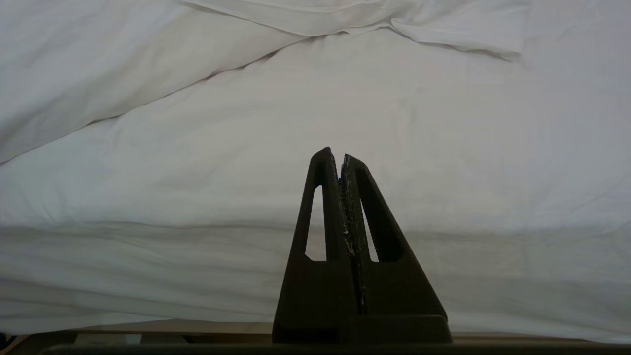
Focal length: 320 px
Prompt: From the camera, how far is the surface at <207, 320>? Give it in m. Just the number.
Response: 0.411

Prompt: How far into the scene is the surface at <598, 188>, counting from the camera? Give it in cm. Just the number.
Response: 26.6

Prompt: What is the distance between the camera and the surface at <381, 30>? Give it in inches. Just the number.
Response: 15.4

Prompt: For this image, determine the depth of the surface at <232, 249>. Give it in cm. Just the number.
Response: 29.5

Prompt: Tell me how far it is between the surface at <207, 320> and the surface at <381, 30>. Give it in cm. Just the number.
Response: 42.6

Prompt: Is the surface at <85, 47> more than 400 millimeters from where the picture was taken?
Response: No

